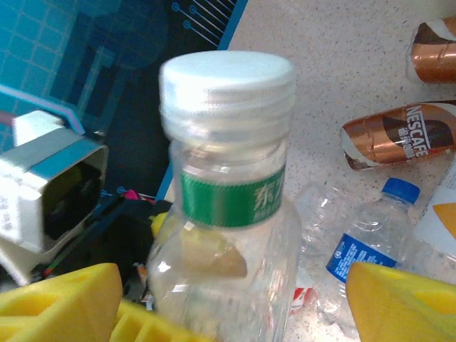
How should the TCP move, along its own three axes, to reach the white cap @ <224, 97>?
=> 0.3 centimetres left, 5.8 centimetres up, 0.3 centimetres forward
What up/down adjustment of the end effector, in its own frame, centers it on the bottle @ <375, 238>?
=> 9.4 centimetres down
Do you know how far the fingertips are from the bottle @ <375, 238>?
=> 21.2 centimetres
